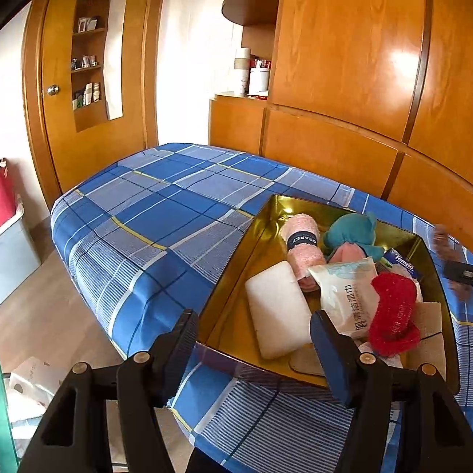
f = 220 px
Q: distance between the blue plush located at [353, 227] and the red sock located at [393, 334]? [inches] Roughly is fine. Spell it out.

Six inches

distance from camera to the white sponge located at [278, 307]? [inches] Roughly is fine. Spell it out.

Eight inches

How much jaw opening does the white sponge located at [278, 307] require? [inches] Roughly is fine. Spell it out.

Two inches

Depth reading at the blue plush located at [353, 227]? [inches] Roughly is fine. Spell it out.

Eleven inches

